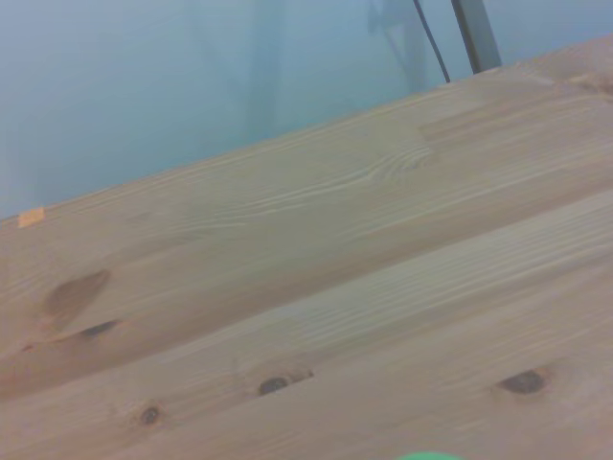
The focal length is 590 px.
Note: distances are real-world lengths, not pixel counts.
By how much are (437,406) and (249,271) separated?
0.164 metres

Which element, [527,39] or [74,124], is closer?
[74,124]

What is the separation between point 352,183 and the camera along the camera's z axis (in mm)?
483

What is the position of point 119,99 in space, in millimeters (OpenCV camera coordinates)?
(-246, -178, 787)

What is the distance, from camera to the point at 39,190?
0.840m

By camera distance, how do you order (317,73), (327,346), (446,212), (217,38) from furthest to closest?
1. (317,73)
2. (217,38)
3. (446,212)
4. (327,346)

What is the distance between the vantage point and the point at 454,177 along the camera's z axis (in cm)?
47.7

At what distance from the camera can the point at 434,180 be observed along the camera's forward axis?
47.8cm

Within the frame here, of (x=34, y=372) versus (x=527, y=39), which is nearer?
(x=34, y=372)

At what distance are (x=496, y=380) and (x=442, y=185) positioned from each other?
16.7cm

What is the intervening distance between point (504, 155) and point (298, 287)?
0.678ft

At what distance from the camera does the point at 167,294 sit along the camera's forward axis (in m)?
0.434

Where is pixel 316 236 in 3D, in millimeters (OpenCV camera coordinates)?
(9, 2, 454)

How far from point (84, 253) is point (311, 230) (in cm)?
17.9

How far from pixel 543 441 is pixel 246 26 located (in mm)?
621

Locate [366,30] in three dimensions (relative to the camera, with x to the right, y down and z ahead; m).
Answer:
(0.088, -0.290, 0.843)

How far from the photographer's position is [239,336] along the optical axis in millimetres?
407

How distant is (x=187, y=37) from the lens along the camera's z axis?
76.0 cm

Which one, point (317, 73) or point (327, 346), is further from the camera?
point (317, 73)

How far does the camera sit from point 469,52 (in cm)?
62.3

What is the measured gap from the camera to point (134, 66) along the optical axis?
0.763m

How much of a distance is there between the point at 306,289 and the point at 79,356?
16.3 cm

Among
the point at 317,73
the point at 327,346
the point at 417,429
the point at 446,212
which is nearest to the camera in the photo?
the point at 417,429
